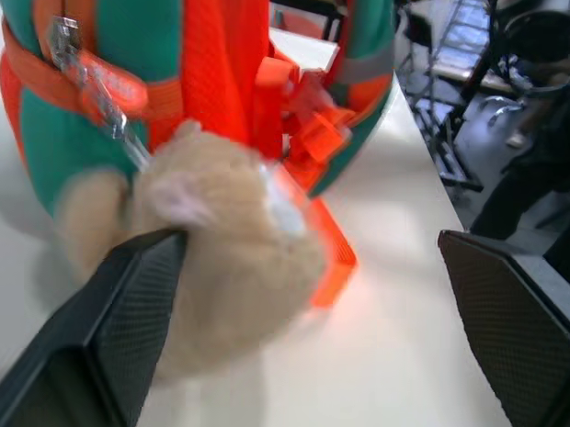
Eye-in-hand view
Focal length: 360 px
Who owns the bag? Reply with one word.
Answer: Unknown
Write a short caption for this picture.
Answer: A gripper approaches a fuzzy tan toy attached to a colorful bag on a white table.
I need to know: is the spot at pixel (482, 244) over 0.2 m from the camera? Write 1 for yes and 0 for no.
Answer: 0
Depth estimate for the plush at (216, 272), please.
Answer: That's 0.100 m.
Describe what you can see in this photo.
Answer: A blurry tan plush toy hangs from a metal clip on a green and red-orange bag, just above a white table. Two dark gripper fingers reach in from the bottom corners. Chairs and other dark items are visible in the background at the upper right.
